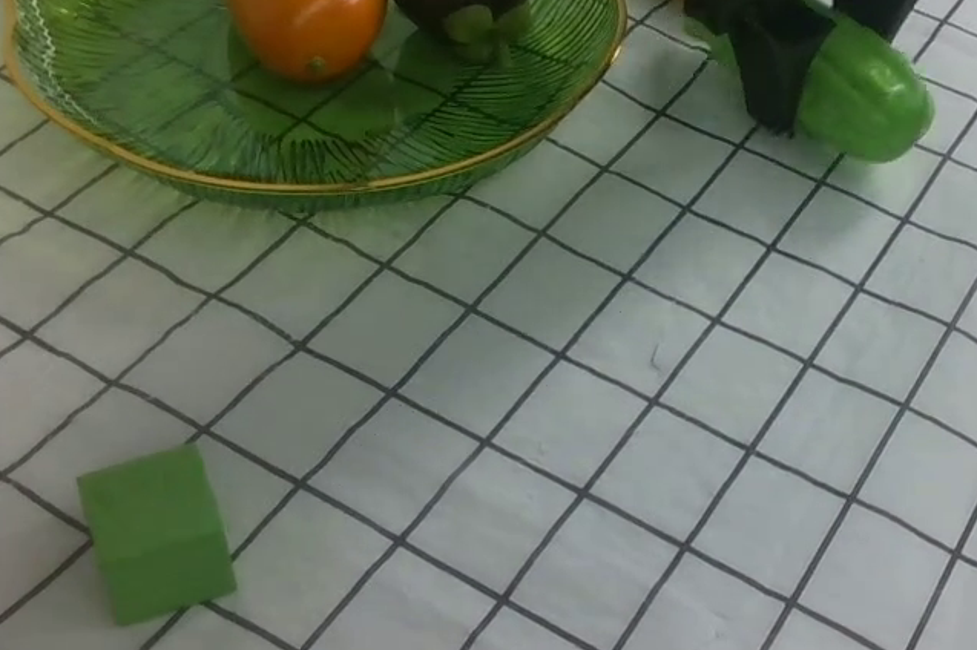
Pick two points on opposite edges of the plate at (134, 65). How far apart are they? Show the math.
True size ≈ 25.3 cm
Opposite edges: (6, 35), (625, 11)
Size in the image = √((625 - 6)² + (35 - 11)²) = 619 px
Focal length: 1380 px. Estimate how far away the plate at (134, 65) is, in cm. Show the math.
Distance from the camera = focal length × true size / size in the image = 1380 × 25.3 / 619 = 56.4 cm
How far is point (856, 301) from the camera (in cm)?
55.7
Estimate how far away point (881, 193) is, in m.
0.604
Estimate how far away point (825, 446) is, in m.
0.502
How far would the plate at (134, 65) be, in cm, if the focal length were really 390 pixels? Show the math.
Distance from the camera = focal length × true size / size in the image = 390 × 25.3 / 619 = 15.9 cm
